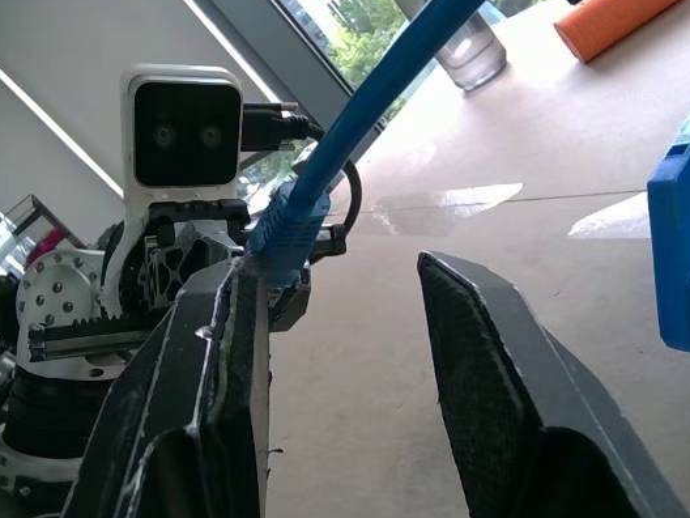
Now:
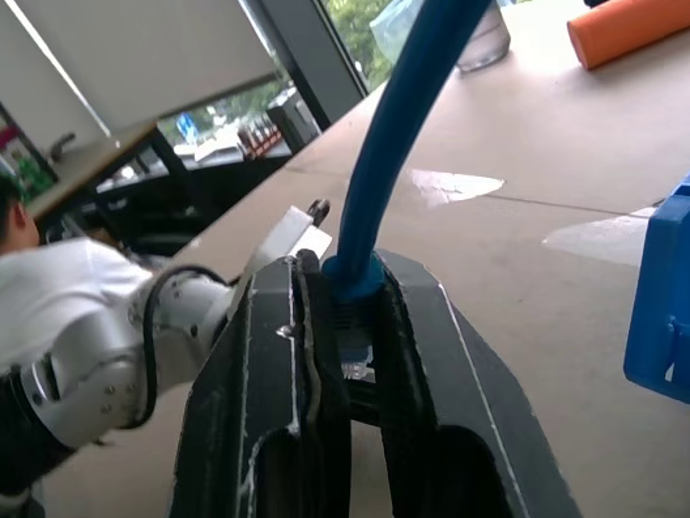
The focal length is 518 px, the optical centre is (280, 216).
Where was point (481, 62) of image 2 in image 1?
[482, 78]
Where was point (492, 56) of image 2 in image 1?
[491, 71]
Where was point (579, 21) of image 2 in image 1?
[565, 20]
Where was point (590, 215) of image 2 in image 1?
[610, 198]
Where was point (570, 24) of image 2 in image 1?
[556, 24]
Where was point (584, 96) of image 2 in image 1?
[585, 88]
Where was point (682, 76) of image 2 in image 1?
[678, 49]
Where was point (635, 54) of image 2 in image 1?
[629, 38]
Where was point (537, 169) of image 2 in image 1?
[552, 166]
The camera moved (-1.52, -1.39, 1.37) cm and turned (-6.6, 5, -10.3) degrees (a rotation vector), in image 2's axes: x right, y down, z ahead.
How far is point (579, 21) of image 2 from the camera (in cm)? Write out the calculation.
Same point in image 1: (565, 20)
Lens distortion: small
Without the rotation = (565, 20) rotated by (6.6, -5, 10.3) degrees = (555, 11)
Shift in x = 555 − 579 = -24 px
Pixels from centre = 555 − 280 = 275 px
Depth = (focal length × move right − pixels from centre × move ahead) / shift = (518 × (-1.52) − 275 × 1.37) / (-24) = (-787.36 − 376.75) / (-24) = -1164.11 / (-24) = 48.5 cm
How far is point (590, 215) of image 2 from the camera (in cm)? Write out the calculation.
Same point in image 1: (610, 198)
Lens distortion: small
Without the rotation = (610, 198) rotated by (6.6, -5, 10.3) degrees = (554, 193)
Shift in x = 554 − 590 = -36 px
Pixels from centre = 554 − 280 = 274 px
Depth = (focal length × move right − pixels from centre × move ahead) / shift = (518 × (-1.52) − 274 × 1.37) / (-36) = (-787.36 − 375.38) / (-36) = -1162.74 / (-36) = 32.3 cm
